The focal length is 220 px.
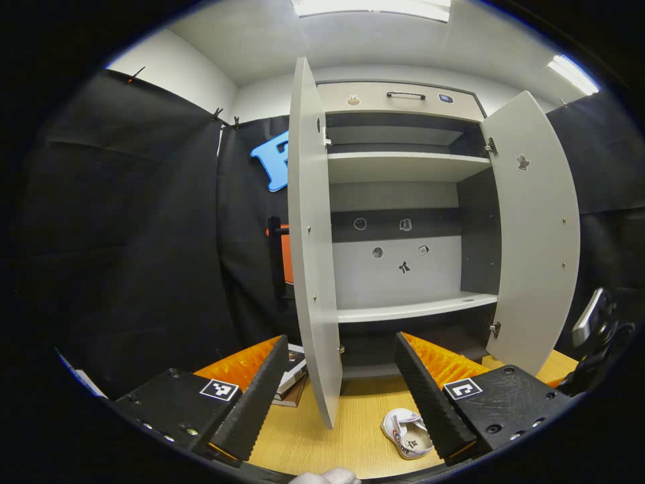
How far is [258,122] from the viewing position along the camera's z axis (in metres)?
0.920

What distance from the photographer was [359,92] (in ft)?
1.323

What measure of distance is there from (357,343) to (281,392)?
304 mm

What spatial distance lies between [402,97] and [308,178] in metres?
0.398

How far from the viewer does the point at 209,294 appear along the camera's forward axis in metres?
0.805

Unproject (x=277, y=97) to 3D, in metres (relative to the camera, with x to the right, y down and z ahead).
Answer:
(-0.387, -1.256, 1.284)

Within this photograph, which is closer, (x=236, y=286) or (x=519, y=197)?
(x=519, y=197)

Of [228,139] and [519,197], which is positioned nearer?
[519,197]

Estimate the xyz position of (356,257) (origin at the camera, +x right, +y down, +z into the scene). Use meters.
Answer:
(0.108, 0.058, 0.680)

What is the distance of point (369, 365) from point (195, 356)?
697 mm

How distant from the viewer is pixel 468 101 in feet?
1.204

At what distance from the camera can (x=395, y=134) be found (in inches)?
21.57

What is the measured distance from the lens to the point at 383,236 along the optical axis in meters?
0.668

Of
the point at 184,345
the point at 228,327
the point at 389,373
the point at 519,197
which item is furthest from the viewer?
the point at 228,327

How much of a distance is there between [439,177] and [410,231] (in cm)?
23.1

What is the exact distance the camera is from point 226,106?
1.268 metres

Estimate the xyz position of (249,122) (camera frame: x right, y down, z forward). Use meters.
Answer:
(-0.405, -0.710, 0.923)

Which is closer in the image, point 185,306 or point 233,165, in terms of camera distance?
point 185,306

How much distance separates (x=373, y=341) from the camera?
1.994ft

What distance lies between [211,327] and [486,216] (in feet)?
3.680

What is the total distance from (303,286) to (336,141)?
1.909ft

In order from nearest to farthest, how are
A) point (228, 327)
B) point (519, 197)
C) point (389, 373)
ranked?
point (519, 197)
point (389, 373)
point (228, 327)

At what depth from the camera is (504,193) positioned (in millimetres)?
394
